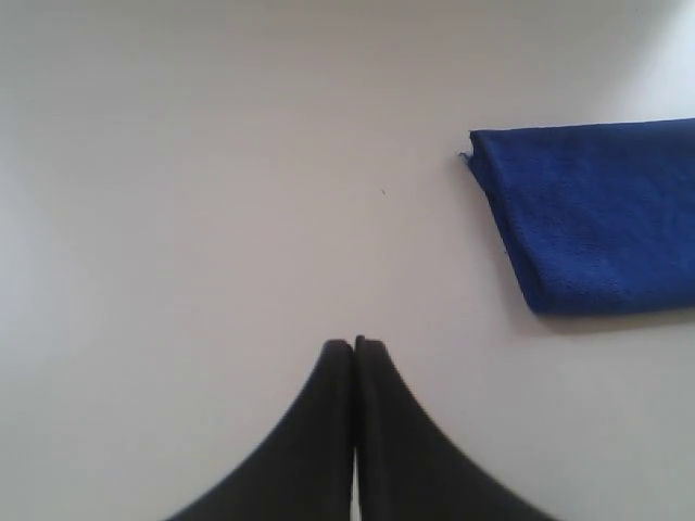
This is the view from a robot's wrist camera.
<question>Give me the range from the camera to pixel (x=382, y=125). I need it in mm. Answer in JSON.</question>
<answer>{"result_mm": 458}</answer>
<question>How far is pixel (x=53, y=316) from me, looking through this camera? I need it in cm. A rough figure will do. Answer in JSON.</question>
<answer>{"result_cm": 33}</answer>
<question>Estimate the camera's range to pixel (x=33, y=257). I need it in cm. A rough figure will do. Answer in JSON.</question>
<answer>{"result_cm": 35}</answer>
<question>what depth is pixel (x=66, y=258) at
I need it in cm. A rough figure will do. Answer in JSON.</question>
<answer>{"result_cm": 35}</answer>
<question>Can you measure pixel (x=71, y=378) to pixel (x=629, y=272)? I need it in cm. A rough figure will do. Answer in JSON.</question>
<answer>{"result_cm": 36}</answer>
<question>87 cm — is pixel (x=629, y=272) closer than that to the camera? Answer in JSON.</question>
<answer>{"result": true}</answer>
